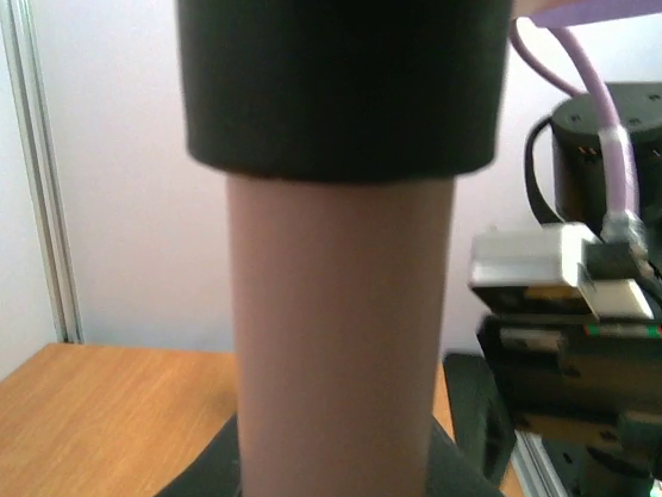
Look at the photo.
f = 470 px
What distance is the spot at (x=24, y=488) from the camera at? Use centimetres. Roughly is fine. Roughly 50cm.
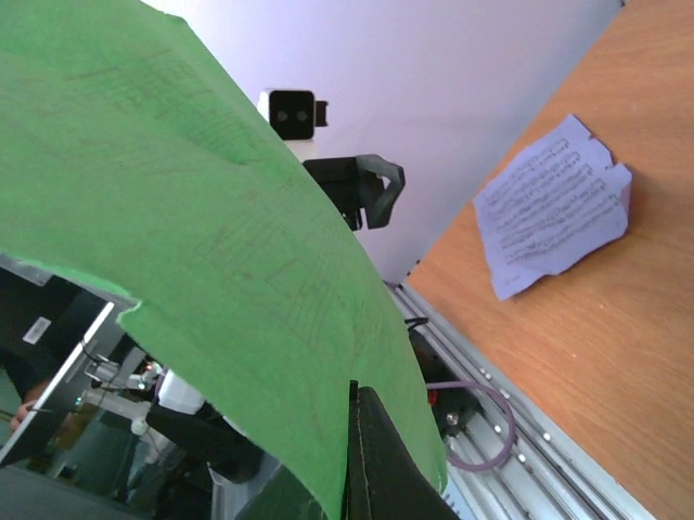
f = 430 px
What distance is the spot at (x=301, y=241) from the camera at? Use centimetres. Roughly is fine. Roughly 11cm.
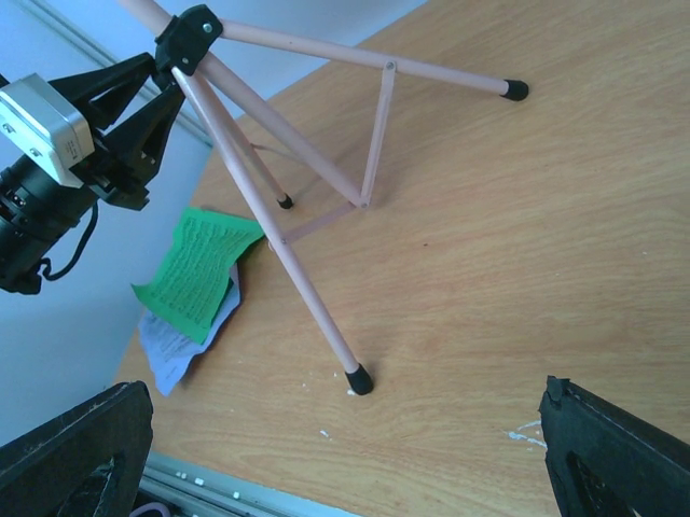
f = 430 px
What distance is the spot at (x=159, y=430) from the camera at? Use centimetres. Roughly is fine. Roughly 58cm.
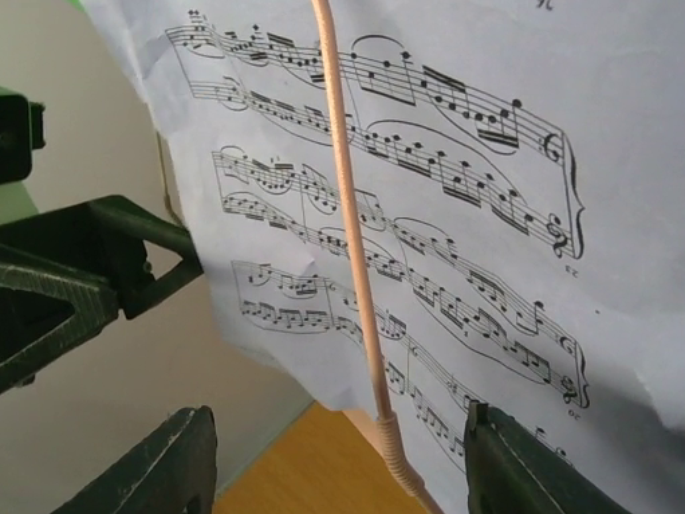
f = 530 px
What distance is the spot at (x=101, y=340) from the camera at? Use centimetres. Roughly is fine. Roughly 78cm.
